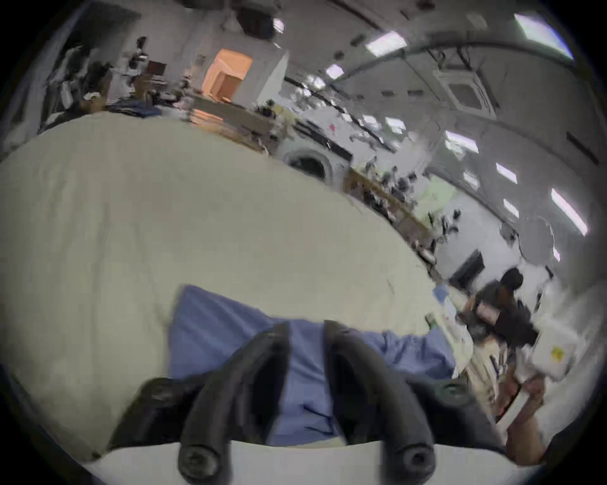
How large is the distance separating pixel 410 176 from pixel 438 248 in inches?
75.78

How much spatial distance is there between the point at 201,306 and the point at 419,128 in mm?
7736

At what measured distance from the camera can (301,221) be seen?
18.07 inches

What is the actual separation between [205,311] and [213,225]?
153mm

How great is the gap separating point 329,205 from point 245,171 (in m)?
0.35

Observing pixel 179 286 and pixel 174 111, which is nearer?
pixel 179 286

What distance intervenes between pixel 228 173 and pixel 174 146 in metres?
0.22

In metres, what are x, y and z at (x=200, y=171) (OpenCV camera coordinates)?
(-0.252, -0.173, 0.369)

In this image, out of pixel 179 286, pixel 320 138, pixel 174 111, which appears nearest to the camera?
pixel 179 286

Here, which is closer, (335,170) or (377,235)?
(377,235)

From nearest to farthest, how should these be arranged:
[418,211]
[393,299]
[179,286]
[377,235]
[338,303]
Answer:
[179,286], [338,303], [393,299], [377,235], [418,211]

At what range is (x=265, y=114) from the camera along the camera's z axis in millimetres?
2106

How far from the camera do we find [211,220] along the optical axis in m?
0.28

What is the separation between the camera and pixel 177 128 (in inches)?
21.51

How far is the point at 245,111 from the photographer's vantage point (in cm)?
106.0

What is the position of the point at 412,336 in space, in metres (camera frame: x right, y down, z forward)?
(0.254, 0.219, 0.335)

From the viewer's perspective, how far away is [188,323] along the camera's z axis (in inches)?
5.53

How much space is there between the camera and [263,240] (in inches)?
12.41

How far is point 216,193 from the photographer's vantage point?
340 mm

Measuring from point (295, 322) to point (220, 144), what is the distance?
2.484 feet

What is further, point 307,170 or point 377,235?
point 307,170

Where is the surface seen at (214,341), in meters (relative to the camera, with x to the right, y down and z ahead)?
(-0.087, 0.096, 0.144)

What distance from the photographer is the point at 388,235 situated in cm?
91.1
